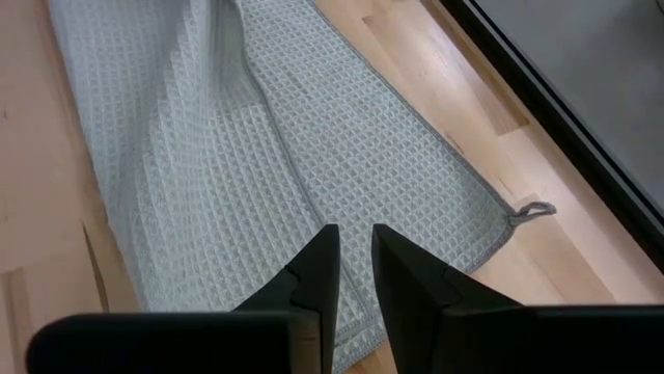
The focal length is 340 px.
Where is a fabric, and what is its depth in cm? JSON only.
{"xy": [259, 141], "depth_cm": 24.9}
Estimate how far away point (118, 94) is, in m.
0.247
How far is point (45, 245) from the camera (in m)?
0.199
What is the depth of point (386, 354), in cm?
20.4
